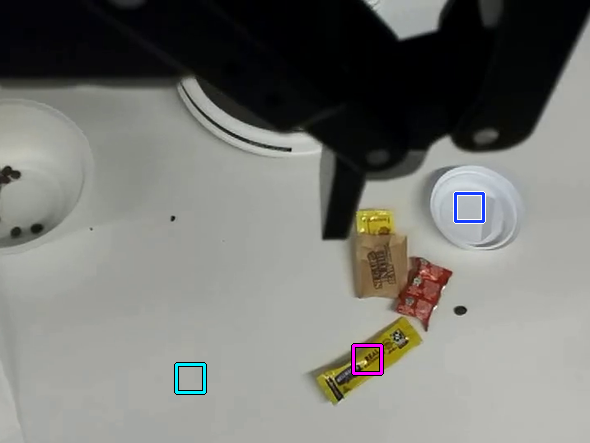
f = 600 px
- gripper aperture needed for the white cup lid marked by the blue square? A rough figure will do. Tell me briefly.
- Somewhere near 9 cm.
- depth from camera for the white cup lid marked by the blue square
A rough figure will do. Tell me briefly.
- The camera is 61 cm from the white cup lid marked by the blue square.
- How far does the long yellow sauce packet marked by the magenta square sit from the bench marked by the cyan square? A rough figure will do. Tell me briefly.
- About 16 cm apart.
